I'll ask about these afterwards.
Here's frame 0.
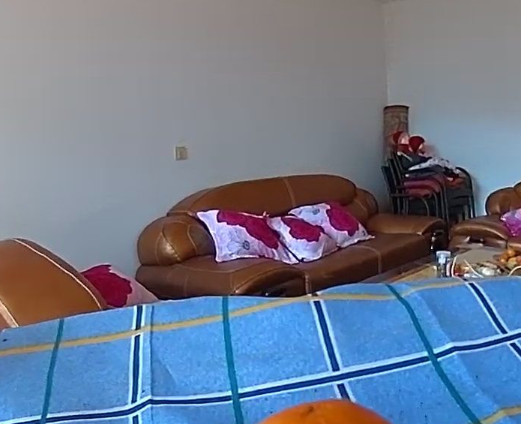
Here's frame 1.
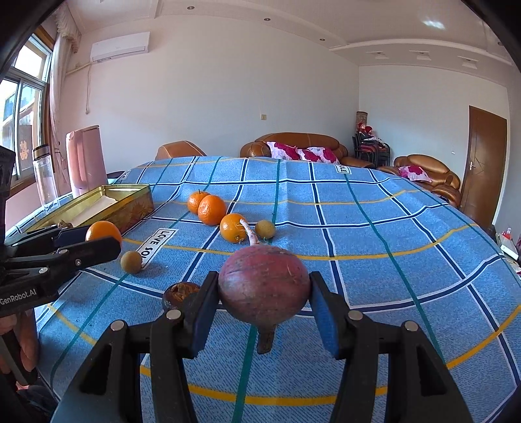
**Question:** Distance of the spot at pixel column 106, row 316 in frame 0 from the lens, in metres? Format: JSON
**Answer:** {"value_m": 0.39}

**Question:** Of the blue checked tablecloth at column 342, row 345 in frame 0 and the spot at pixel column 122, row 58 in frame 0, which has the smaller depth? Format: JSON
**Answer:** {"value": "blue checked tablecloth at column 342, row 345 in frame 0"}

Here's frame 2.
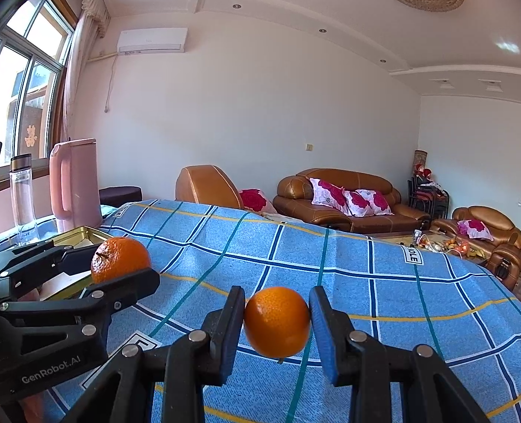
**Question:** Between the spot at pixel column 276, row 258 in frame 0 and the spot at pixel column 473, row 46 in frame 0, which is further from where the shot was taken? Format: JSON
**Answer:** {"value": "spot at pixel column 473, row 46 in frame 0"}

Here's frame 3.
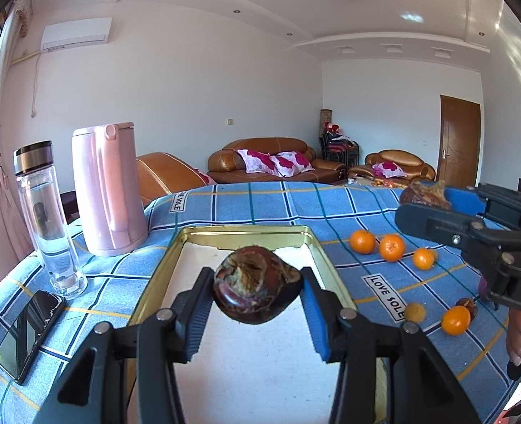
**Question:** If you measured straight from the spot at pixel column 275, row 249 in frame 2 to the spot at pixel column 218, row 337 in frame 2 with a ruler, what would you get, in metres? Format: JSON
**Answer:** {"value_m": 0.28}

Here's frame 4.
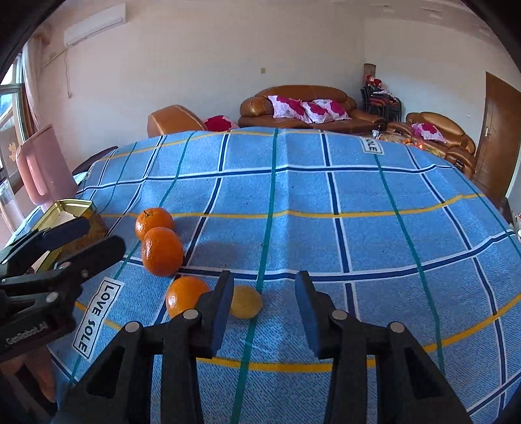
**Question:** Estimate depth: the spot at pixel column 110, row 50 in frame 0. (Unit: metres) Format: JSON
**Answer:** {"value_m": 2.62}

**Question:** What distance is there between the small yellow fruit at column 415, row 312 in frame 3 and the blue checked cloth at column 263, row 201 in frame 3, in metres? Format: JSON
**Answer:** {"value_m": 0.36}

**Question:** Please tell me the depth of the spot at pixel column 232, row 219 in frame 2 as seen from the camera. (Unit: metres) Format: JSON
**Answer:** {"value_m": 0.42}

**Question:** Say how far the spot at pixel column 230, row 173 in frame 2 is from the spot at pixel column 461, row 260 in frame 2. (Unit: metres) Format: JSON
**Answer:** {"value_m": 2.52}

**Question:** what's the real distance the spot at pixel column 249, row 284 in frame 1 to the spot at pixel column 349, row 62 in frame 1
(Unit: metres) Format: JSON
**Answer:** {"value_m": 5.01}

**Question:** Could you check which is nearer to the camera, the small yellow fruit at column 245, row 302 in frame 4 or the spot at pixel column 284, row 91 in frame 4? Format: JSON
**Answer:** {"value": "small yellow fruit at column 245, row 302 in frame 4"}

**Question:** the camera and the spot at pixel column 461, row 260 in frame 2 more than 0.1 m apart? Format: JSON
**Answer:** {"value": true}

